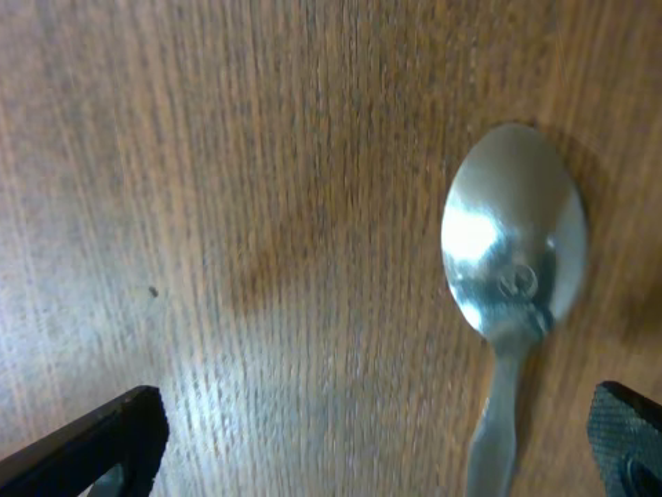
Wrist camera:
(1) Horizontal and vertical move so the jaws point at the metal spoon at (512,225)?
(a) right by 2.7 cm / up by 3.7 cm (b) left by 2.7 cm / down by 3.7 cm (c) right by 2.7 cm / down by 3.7 cm (d) left by 2.7 cm / up by 3.7 cm
Solution: (a)
(2) How far forward along the tool axis does the metal spoon at (512,225) sit relative to the gripper's fingertips?
Solution: 1.2 cm
